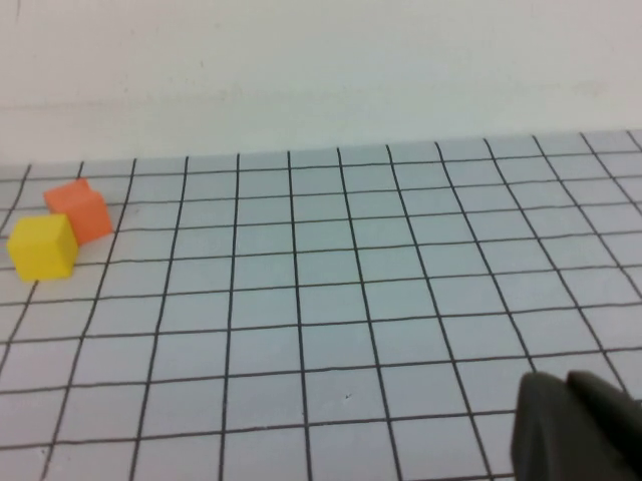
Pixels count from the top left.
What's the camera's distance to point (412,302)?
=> Approx. 47.9 cm
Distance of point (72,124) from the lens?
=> Approx. 59.4 cm
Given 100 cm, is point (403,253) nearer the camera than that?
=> Yes
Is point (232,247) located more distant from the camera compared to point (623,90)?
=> No
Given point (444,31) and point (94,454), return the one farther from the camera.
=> Point (444,31)
